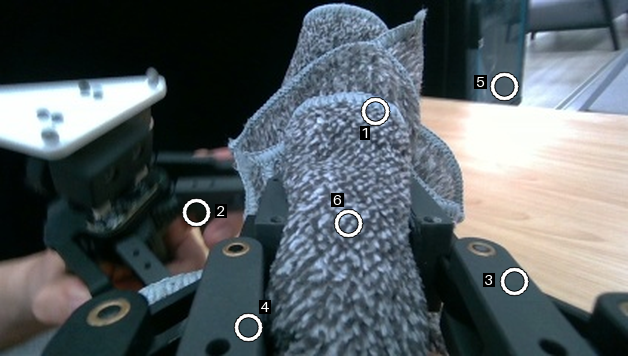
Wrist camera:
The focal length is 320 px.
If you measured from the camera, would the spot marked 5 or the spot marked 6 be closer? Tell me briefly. The spot marked 6 is the nearer one.
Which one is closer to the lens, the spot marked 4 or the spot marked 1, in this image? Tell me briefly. The spot marked 4 is nearer.
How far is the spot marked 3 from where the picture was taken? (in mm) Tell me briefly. Roughly 62 millimeters from the viewpoint.
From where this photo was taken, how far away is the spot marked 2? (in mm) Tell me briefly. The spot marked 2 sits about 191 millimeters away.
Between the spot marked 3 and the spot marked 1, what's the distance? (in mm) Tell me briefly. Best guess: 48 millimeters.
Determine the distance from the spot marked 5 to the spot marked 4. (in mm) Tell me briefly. Roughly 2018 millimeters in a straight line.
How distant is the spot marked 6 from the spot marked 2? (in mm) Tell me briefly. Somewhere around 145 millimeters.
